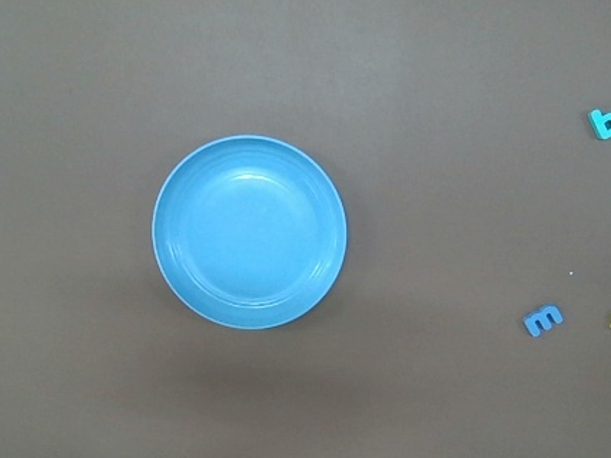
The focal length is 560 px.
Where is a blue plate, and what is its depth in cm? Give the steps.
Position in the image: (249, 223)
Edges: (152, 231), (345, 231)
Size in the image = 345 - 152 = 193 px
Physical size ≈ 19.6 cm
Depth = focal length * physical size / size in the image = 560 * 19.6 / 193 = 56.9 cm
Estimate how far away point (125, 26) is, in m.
0.541
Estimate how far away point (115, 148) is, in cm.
56.8
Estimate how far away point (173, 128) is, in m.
0.562
